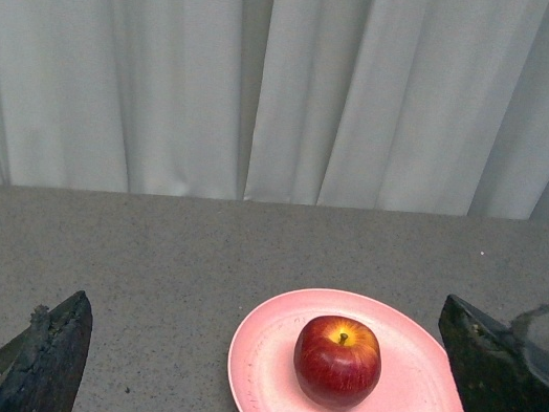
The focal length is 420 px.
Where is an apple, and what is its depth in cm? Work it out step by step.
Pixel: (336, 349)
Endpoints: (337, 316), (337, 410)
Size in pixels = 410 − 316 = 94 px
Actual size ≈ 8.3 cm
Depth = focal length × actual size ÷ size in pixels = 420 × 8.3 ÷ 94 = 37.1 cm
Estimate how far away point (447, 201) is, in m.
0.72
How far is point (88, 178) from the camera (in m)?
0.72
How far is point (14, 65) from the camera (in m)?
0.62
